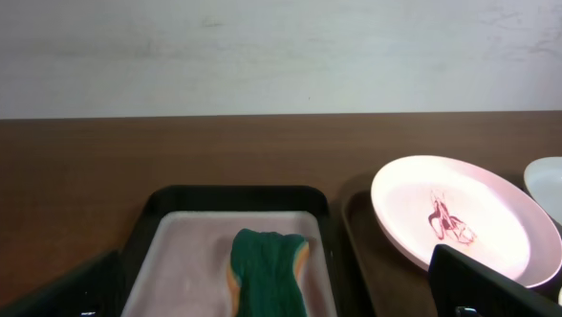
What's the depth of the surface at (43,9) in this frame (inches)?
About 19.5 in
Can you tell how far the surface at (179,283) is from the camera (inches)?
About 10.8 in
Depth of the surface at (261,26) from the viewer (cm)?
About 54.7 cm
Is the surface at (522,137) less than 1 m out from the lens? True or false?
True
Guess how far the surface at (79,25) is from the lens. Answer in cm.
About 51.2 cm
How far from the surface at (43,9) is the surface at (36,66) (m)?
About 0.102 m
